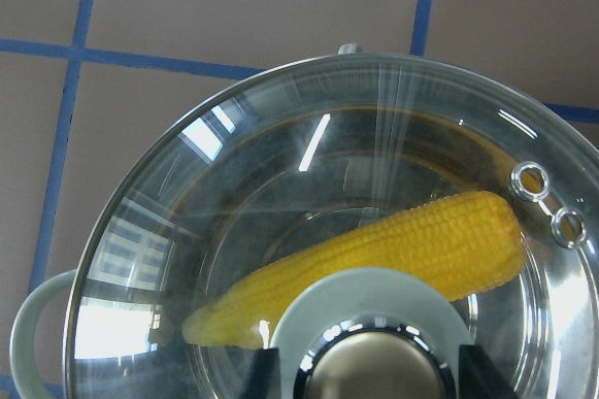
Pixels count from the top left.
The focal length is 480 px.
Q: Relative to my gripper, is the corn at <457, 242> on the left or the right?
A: Right
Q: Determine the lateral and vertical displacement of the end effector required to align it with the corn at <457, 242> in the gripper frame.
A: Right by 4.8 cm, then up by 2.9 cm
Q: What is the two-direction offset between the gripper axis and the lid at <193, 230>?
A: Left by 8.0 cm, then up by 3.4 cm
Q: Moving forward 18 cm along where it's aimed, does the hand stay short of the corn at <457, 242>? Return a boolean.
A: False
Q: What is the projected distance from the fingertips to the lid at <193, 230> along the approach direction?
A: Around 7.4 cm
